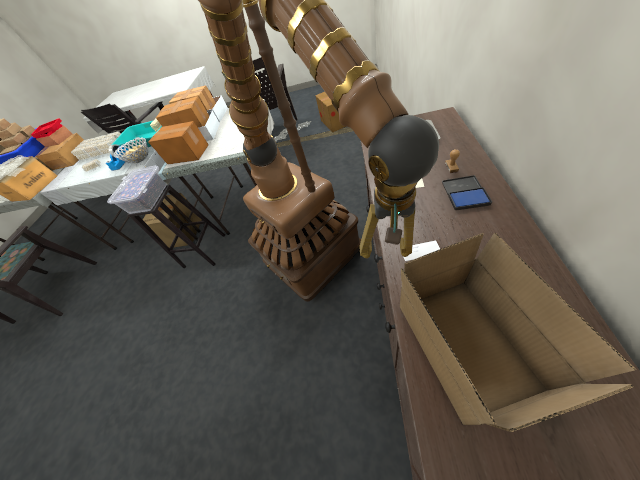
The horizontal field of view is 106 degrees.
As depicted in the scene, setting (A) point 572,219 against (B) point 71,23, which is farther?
(B) point 71,23

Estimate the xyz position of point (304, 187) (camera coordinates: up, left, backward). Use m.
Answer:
(0.263, 0.078, -1.221)

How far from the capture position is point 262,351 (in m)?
1.498

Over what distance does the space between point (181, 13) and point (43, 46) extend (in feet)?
6.731

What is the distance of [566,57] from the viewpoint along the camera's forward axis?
566 mm

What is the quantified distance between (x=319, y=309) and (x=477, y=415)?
122.3cm

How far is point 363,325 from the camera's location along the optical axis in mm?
1455

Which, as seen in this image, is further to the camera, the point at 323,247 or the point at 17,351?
the point at 17,351

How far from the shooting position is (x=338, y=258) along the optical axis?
1.587m

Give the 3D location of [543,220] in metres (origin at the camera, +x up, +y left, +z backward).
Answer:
(0.057, -0.648, -0.708)

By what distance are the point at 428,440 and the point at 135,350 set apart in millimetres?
1960

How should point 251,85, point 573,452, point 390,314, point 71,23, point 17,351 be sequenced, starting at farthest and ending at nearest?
point 71,23, point 17,351, point 390,314, point 251,85, point 573,452

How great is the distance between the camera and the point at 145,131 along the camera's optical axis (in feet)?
6.646

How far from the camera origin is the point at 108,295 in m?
2.068

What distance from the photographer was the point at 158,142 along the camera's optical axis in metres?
1.495

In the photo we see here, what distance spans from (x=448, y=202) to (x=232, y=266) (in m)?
1.633

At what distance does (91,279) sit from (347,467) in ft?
8.453

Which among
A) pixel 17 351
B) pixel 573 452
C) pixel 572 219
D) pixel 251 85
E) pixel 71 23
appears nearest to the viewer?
pixel 573 452

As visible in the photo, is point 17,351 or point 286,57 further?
point 286,57

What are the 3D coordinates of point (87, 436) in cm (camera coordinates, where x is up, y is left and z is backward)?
(-115.2, 136.3, -143.1)

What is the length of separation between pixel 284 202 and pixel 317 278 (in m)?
0.559

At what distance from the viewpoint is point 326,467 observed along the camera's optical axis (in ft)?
3.669

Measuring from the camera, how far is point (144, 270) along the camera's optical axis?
2.151 m
